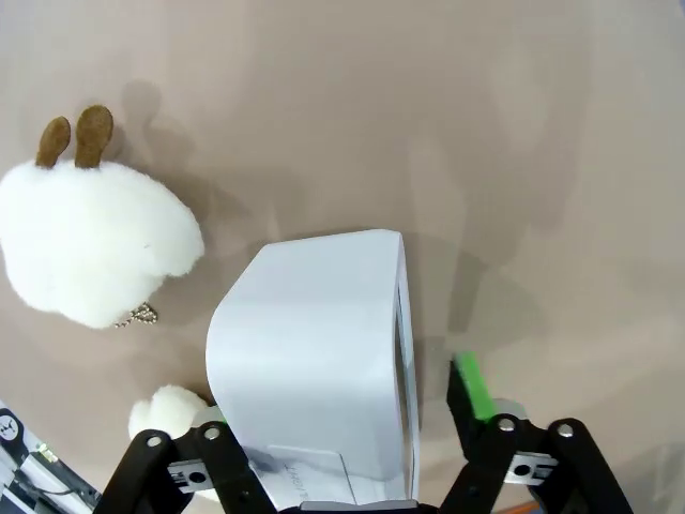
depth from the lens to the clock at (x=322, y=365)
0.084 m.
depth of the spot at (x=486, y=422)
0.101 m.
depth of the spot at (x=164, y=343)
0.182 m.
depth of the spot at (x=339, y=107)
0.120 m.
